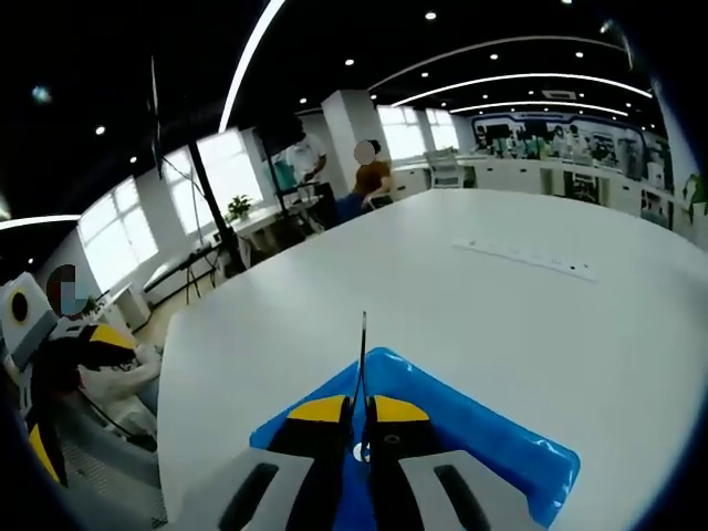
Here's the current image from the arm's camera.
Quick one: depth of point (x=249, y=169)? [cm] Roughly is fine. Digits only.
368

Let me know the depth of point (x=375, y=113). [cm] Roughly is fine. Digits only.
338

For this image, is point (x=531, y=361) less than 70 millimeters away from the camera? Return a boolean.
False

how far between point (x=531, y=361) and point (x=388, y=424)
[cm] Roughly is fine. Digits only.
18

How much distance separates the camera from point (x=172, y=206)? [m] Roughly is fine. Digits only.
3.01

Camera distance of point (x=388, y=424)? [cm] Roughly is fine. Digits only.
7

